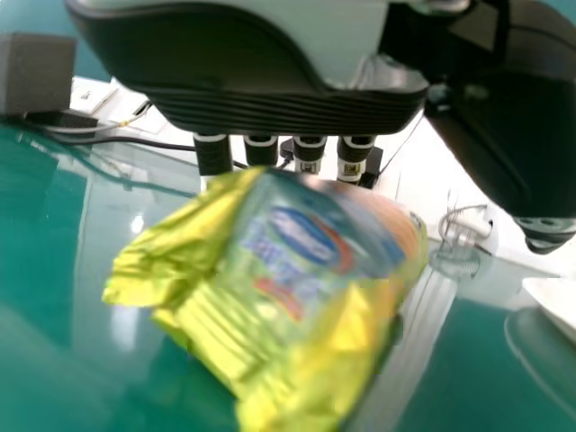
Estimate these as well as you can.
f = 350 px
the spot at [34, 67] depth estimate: 36.3 cm
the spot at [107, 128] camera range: 50.5 cm
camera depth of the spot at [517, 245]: 46.5 cm
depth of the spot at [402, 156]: 55.2 cm
